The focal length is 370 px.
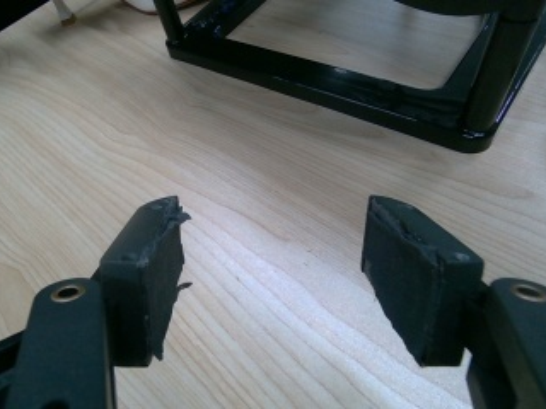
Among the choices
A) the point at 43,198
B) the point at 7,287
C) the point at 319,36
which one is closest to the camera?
the point at 7,287

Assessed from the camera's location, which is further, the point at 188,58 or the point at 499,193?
the point at 188,58

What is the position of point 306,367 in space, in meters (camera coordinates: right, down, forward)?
(0.015, 0.074, 0.170)

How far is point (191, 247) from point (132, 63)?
0.215 metres

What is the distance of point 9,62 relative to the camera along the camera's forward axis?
0.380 meters

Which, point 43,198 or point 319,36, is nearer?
point 43,198

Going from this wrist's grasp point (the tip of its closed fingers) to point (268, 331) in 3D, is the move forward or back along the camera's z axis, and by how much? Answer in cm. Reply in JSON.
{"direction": "forward", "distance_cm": 6.8}

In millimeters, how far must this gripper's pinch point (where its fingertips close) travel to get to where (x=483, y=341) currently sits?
61

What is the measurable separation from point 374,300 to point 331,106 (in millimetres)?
137

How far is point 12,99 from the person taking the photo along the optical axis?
337mm

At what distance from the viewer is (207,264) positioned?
206 millimetres

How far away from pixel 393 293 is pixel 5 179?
0.304 meters

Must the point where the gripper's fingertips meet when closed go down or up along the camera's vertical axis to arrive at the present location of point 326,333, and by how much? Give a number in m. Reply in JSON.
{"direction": "down", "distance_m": 0.054}

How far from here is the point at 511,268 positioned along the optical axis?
0.182 meters

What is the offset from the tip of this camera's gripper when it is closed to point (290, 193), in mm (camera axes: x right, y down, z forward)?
(11, -13, 113)

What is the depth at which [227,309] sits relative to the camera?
19.0 centimetres

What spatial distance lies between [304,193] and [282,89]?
94 mm

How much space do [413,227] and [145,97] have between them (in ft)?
0.903

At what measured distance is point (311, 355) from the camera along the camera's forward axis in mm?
172

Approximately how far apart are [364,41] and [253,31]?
0.099m

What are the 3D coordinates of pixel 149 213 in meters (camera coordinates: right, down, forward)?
(-0.030, 0.002, 0.088)

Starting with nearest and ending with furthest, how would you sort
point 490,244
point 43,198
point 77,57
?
1. point 490,244
2. point 43,198
3. point 77,57

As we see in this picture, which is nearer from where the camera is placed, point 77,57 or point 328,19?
point 328,19

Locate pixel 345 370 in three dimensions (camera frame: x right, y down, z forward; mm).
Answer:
(32, 74, 167)

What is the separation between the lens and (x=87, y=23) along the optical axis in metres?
0.398

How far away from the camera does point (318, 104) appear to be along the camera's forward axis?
265mm

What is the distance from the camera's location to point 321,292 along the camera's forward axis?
18.8cm
